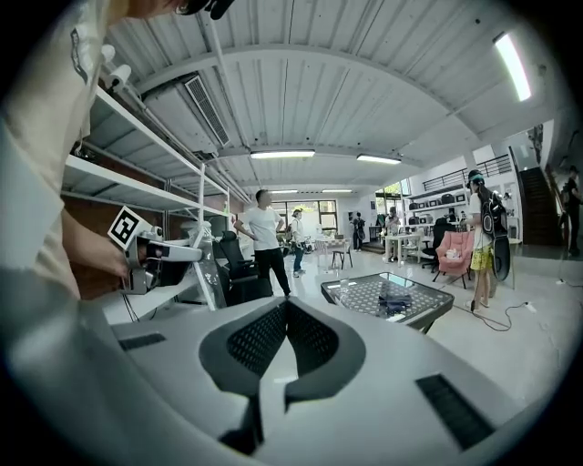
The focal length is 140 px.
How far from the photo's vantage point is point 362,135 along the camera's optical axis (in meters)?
2.27

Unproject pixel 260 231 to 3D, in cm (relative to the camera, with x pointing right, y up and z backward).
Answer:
(-41.8, -0.6, -191.0)

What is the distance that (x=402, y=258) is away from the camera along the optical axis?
11.498ft

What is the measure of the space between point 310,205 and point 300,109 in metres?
3.64

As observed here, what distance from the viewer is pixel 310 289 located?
246.4cm

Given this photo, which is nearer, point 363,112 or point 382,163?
point 363,112

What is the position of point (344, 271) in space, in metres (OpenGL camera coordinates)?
(1.368, -1.025, -3.258)

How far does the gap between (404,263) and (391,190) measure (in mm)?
3682

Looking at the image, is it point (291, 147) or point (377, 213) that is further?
point (377, 213)

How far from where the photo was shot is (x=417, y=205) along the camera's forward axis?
315.7 cm

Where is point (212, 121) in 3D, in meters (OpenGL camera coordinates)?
(-1.088, 1.537, -1.460)

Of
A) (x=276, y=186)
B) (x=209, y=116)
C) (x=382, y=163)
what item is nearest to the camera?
(x=209, y=116)

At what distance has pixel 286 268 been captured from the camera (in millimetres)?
3953

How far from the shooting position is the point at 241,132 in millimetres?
2007

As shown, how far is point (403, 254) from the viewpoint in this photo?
11.739 ft

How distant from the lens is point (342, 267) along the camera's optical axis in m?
3.48

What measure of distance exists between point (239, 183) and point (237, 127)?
2672 mm

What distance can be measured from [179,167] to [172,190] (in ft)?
2.47

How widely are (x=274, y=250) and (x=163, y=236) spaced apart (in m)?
1.67

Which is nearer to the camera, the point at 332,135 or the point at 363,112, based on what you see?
the point at 363,112

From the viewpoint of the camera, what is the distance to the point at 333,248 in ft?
10.58

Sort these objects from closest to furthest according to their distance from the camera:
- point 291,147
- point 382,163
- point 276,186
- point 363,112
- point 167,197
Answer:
1. point 167,197
2. point 363,112
3. point 291,147
4. point 382,163
5. point 276,186

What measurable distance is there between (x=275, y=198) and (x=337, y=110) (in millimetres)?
3746
